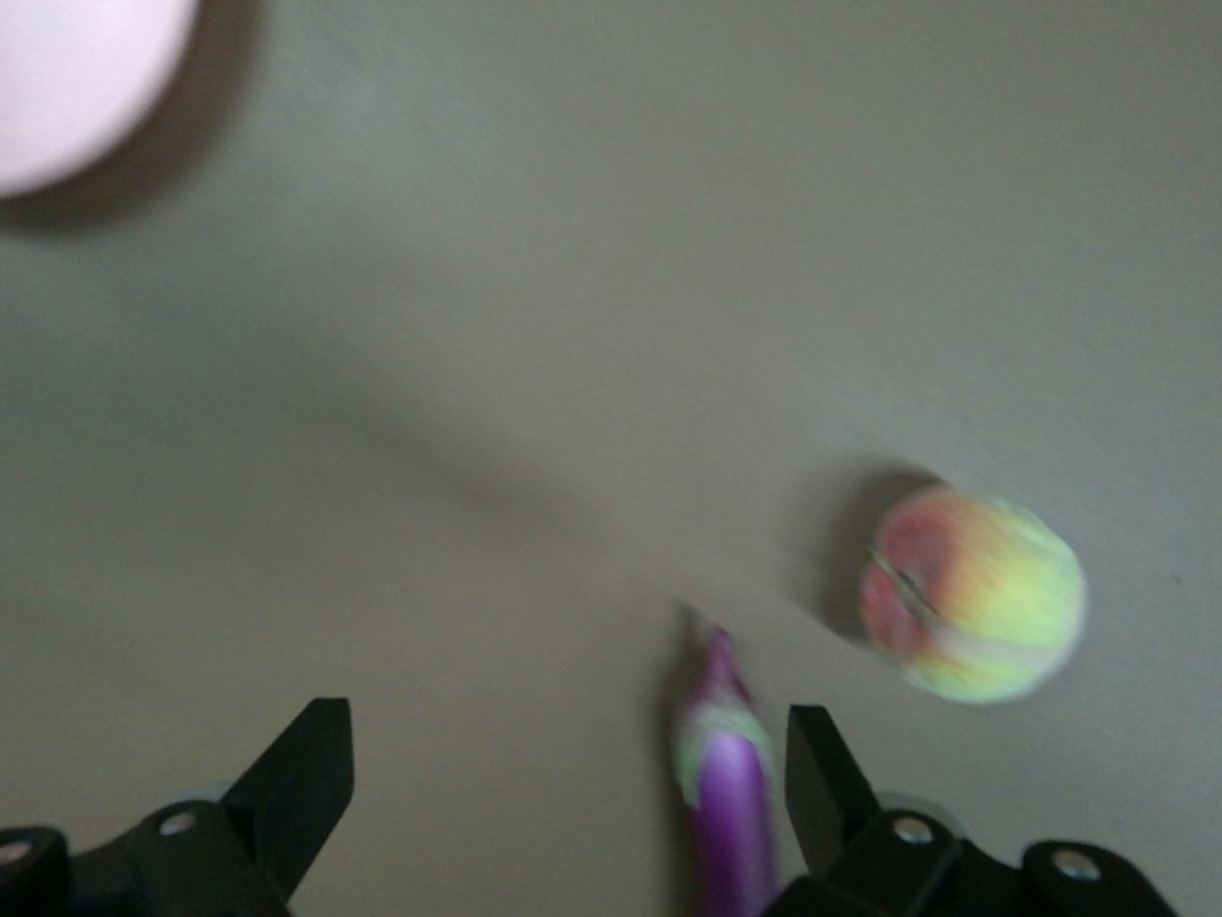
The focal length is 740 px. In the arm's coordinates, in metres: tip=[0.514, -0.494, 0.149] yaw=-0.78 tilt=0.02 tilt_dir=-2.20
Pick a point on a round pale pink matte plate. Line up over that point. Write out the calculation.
Round pale pink matte plate: pixel (86, 65)
Where the gripper would land: (592, 572)
Offset right in the picture ≈ -0.188 m
Offset up in the picture ≈ 0.205 m
Picture right, in the arm's axes = (cos(yaw), sin(yaw)) = (cos(-0.78), sin(-0.78)) = (0.711, -0.703)
Picture up, in the arm's axes = (-sin(yaw), cos(yaw)) = (0.703, 0.711)
Move = offset right * picture right + offset up * picture up = -0.188 * (0.711, -0.703) + 0.205 * (0.703, 0.711) = (0.010, 0.278) m
New position = tip + move = (0.514, -0.494) + (0.010, 0.278) = (0.524, -0.216) m
Distance to move = sqrt(0.010^2 + 0.278^2) = 0.278 m
Lined up already (within 0.02 m)? 0.278 >= 0.02, so no
